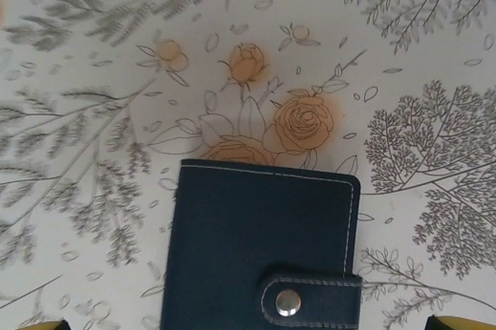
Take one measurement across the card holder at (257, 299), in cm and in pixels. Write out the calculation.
Actual size ≈ 7.8 cm
Edge pixels: (165, 286), (359, 309)
Size in the image = sqrt((359 - 165)^2 + (309 - 286)^2) = 195 px
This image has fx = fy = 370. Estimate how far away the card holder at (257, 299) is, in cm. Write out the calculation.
Depth = focal length * actual size / size in the image = 370 * 7.8 / 195 = 14.8 cm
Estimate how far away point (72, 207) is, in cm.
17.4
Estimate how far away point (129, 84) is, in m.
0.18
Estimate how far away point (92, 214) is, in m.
0.17
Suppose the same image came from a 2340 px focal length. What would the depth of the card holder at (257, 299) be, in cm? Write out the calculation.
Depth = focal length * actual size / size in the image = 2340 * 7.8 / 195 = 93.6 cm
